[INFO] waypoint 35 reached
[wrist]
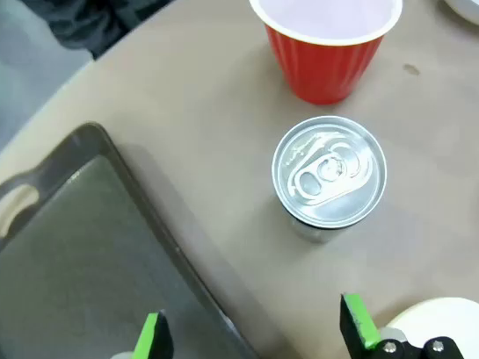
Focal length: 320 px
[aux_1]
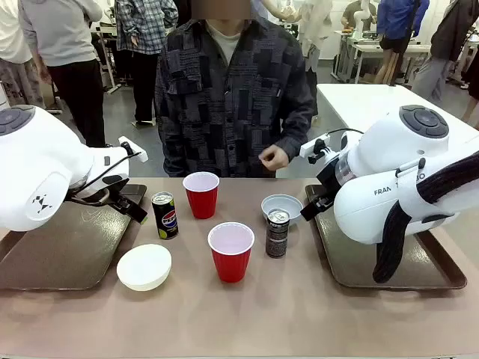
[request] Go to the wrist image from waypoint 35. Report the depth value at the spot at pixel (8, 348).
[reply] 25.0 centimetres
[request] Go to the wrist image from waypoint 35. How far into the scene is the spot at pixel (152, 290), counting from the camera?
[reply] 24.2 centimetres
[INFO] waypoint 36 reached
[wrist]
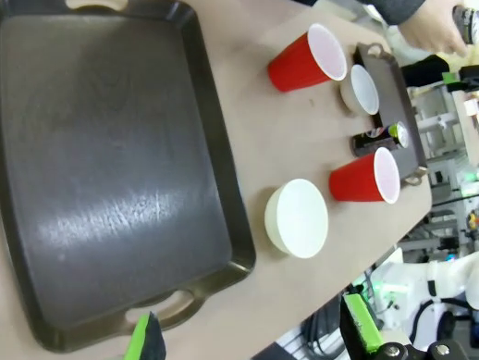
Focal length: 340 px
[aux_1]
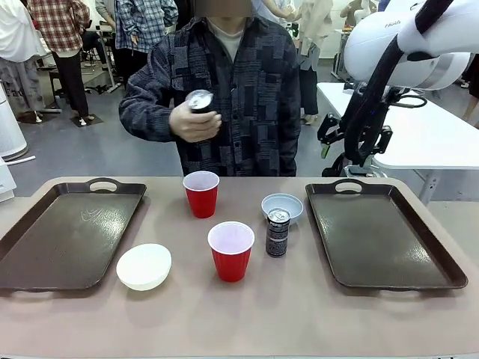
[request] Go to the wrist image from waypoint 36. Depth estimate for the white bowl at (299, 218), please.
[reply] 46.7 centimetres
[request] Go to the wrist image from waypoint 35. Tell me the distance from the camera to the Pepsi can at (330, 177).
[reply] 13.0 centimetres
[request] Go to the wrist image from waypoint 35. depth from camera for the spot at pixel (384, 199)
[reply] 23.2 centimetres
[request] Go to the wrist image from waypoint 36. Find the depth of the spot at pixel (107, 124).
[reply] 35.1 centimetres
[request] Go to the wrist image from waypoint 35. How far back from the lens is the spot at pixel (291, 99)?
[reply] 26.4 centimetres
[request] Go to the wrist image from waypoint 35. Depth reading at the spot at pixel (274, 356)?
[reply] 21.6 centimetres
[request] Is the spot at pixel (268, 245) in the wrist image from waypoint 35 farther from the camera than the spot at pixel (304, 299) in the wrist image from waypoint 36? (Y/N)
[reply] N
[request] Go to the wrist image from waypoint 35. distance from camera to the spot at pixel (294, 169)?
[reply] 13.4 centimetres
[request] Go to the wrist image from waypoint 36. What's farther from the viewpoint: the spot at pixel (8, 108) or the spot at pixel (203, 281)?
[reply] the spot at pixel (203, 281)
